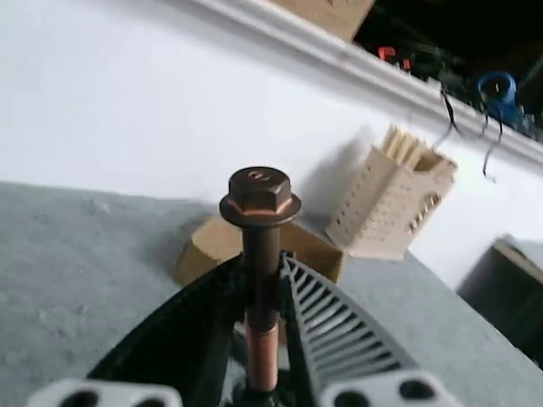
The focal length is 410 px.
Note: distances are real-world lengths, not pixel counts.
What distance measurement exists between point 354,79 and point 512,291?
862mm

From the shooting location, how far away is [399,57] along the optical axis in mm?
591

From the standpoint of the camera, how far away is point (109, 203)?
468 mm

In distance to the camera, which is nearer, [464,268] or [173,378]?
[173,378]

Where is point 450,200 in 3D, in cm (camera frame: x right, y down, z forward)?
(37.7, -0.7, 86.8)

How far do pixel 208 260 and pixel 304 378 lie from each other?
0.304 m

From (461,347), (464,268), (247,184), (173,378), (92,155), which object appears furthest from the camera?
(464,268)

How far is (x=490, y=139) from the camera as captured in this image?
2.561 ft

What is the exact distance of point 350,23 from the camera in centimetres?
52.5

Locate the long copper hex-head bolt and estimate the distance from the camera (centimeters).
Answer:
[259, 203], 10.6 centimeters

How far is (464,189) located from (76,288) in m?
0.781

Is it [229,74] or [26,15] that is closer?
[26,15]

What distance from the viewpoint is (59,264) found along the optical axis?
0.360m

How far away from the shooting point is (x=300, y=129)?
574 mm

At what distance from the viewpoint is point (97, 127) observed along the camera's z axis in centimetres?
43.8

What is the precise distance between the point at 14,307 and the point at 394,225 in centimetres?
49.4

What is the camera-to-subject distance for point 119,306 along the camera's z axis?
0.347 meters

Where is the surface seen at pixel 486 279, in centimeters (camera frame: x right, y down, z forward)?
(61.3, 21.7, 117.5)
